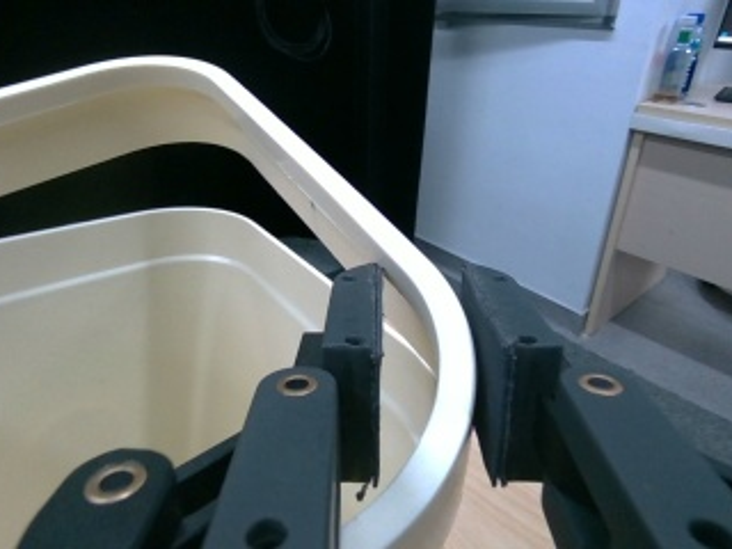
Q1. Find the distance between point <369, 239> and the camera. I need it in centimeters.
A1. 13.2 cm or so.

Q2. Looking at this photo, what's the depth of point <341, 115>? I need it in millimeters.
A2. 1654 mm or so.

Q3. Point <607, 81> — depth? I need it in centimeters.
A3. That's 129.7 cm.

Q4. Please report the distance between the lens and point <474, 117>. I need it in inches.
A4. It's about 65.8 in away.

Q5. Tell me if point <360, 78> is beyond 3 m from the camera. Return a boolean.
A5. false

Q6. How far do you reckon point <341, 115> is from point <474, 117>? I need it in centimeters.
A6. Best guess: 44.8 cm.

